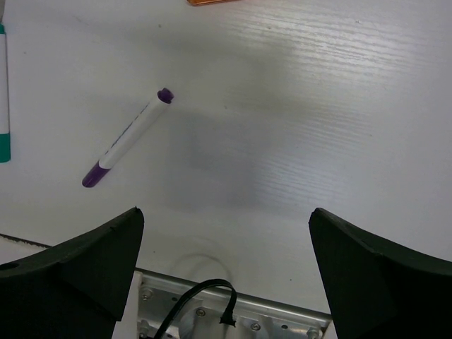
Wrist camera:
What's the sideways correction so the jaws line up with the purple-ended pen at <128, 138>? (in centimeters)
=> Probably 8.4 centimeters to the left.
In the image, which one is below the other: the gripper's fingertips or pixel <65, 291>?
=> Pixel <65, 291> appears below the gripper's fingertips in the image.
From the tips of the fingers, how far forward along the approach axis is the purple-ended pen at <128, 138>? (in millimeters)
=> Looks like 97 millimeters.
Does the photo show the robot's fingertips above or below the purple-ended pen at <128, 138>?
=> The robot's fingertips appear below the purple-ended pen at <128, 138> in the photo.
